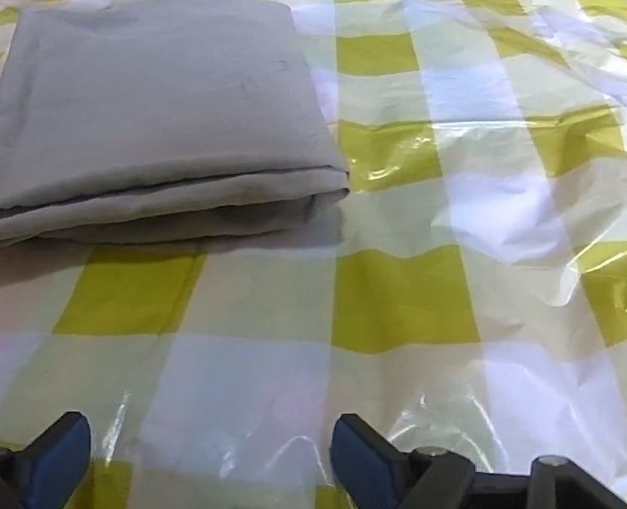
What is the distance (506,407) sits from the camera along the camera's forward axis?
16.7cm

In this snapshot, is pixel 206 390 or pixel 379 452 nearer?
pixel 379 452

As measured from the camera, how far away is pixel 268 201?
0.764ft

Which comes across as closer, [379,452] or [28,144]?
[379,452]

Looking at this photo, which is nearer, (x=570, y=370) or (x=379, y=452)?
(x=379, y=452)

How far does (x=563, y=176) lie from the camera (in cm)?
26.1

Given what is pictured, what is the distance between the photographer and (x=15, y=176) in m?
0.226

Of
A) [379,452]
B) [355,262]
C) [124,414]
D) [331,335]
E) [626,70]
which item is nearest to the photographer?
[379,452]

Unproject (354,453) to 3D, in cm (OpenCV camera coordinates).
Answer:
(1.0, 4.3, 11.8)

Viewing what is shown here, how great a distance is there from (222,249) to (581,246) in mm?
156

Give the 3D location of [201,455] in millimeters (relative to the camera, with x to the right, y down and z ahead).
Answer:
(-32, 60, 157)

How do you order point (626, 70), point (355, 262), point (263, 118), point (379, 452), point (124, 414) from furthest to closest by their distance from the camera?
point (626, 70), point (263, 118), point (355, 262), point (124, 414), point (379, 452)

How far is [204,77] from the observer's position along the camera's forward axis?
11.47 inches

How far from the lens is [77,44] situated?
31.4cm

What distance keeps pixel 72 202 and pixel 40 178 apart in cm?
2.0

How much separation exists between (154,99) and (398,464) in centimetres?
23.5

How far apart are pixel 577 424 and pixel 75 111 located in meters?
0.268

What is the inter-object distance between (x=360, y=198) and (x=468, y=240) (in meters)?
0.057

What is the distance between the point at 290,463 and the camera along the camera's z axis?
15.7 centimetres

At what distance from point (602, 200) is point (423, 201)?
0.283 feet

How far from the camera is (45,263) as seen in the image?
234mm

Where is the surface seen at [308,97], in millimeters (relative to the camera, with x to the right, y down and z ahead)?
(-1, -80, 281)

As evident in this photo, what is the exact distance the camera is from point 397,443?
0.533 ft
